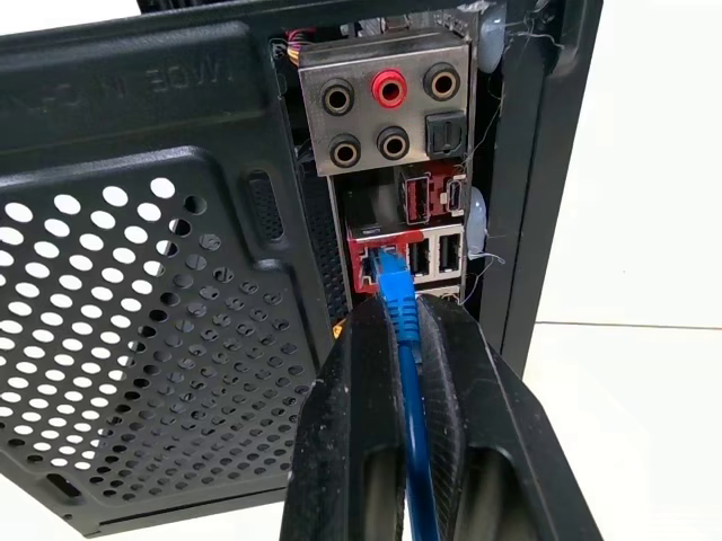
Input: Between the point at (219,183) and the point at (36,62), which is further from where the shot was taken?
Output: The point at (219,183).
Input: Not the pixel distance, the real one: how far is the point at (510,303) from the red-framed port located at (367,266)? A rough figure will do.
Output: 0.05 m.
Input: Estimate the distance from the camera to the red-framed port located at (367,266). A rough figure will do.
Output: 0.13 m.
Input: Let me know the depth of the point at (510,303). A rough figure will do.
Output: 0.15 m.
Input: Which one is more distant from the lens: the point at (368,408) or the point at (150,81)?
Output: The point at (150,81).
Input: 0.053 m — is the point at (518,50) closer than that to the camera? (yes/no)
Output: No.
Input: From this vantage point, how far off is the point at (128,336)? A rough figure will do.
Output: 0.13 m.
